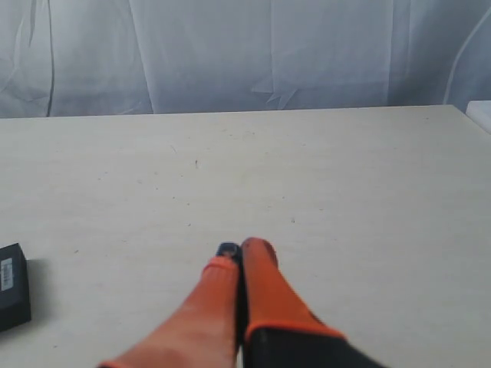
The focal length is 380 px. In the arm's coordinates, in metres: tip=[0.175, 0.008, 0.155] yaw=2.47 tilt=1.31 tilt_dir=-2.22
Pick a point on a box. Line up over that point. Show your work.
Box: at (12, 285)
Spot straight below the gripper: below the picture
Error right in the picture ≈ -0.202 m
Error up in the picture ≈ 0.123 m
Picture right, in the arm's axes = (cos(yaw), sin(yaw)) = (cos(2.47), sin(2.47)) = (-0.783, 0.622)
Picture up, in the arm's axes = (-sin(yaw), cos(yaw)) = (-0.622, -0.783)
Move = error right × picture right + error up × picture up = -0.202 × (-0.783, 0.622) + 0.123 × (-0.622, -0.783) = (0.082, -0.222) m
New position = tip + move = (0.175, 0.008) + (0.082, -0.222) = (0.257, -0.214) m
Distance to move = √(0.082² + (-0.222)²) = 0.237 m
Already lined up (within 0.02 m)? 0.237 ≥ 0.02, so no
